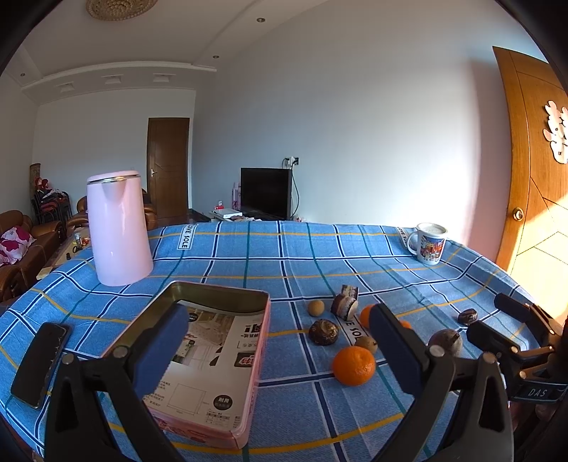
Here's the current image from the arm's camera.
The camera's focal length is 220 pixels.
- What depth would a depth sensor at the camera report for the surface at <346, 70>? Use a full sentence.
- Seen from the camera, the surface at <346, 70> lies at a depth of 3.9ft.
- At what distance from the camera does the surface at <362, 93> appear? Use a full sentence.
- In this image, the depth of the surface at <362, 93> is roughly 3.9ft.
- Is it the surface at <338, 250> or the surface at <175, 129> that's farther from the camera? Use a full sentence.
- Looking at the surface at <338, 250> and the surface at <175, 129>, the one further back is the surface at <175, 129>.
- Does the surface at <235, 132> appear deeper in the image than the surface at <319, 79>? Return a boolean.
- true
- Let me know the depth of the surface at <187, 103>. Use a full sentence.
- From the look of it, the surface at <187, 103> is 11.6ft from the camera.
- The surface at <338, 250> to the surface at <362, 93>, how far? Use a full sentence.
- The segment joining the surface at <338, 250> and the surface at <362, 93> has a length of 4.4ft.
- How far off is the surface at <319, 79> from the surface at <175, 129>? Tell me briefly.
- Straight-line distance, the surface at <175, 129> to the surface at <319, 79>: 11.1ft.
